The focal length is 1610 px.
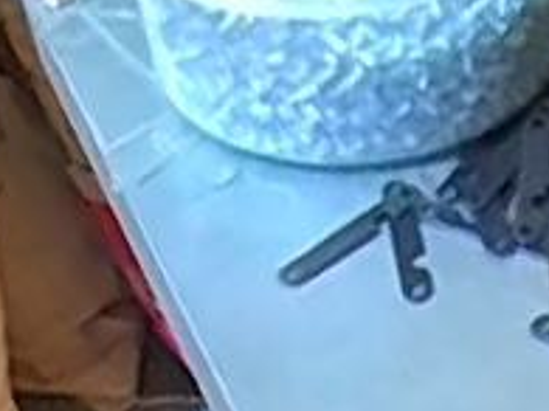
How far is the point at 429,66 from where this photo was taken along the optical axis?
47.2cm

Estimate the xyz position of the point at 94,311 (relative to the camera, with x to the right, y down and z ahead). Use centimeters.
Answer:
(-17.7, 10.4, 161.1)

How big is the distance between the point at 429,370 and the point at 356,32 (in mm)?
110

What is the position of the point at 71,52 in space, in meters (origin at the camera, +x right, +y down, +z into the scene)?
(-0.073, -0.056, 0.588)

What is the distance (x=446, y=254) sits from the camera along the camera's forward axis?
18.18 inches

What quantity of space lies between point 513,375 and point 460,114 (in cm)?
9.5

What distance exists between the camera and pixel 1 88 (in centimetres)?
151.4

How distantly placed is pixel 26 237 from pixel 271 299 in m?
1.128

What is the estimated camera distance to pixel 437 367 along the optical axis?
433 millimetres

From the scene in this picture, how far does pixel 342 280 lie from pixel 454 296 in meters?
0.034

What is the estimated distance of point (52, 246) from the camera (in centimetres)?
158.5

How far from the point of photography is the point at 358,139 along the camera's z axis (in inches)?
19.32

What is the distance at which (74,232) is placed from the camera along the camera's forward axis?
1584 millimetres

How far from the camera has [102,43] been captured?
577 millimetres

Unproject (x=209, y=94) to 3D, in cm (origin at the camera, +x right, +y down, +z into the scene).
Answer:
(-2.0, -3.4, 49.7)

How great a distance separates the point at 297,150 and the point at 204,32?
4.6cm

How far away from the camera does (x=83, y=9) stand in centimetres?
59.4
